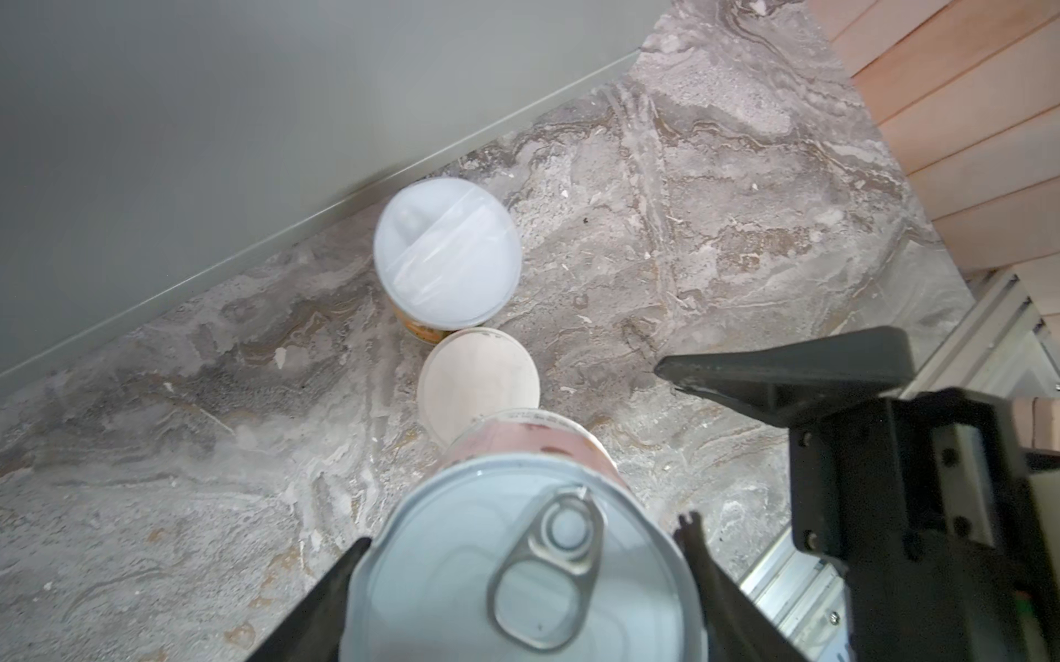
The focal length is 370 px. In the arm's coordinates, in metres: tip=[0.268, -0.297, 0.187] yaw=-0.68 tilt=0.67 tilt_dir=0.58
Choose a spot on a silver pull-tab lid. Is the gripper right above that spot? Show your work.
Silver pull-tab lid: at (527, 572)
Going straight down, the gripper lands at: (516, 556)
Offset right in the image ~ -0.003 m
Offset up in the image ~ 0.003 m
Image right, in the arm's axes = (cos(yaw), sin(yaw)) = (cos(-0.68), sin(-0.68)) = (0.778, -0.629)
Image up, in the arm's axes = (-sin(yaw), cos(yaw)) = (0.629, 0.778)
Move = offset right * image right + offset up * image up = -0.003 * (0.778, -0.629) + 0.003 * (0.629, 0.778) = (0.000, 0.004) m
Target = tip + move = (0.268, -0.297) + (0.000, 0.004) = (0.268, -0.293) m
Distance to move = sqrt(0.000**2 + 0.004**2) = 0.004 m
Lined up (within 0.02 m)? 0.004 < 0.02, so yes
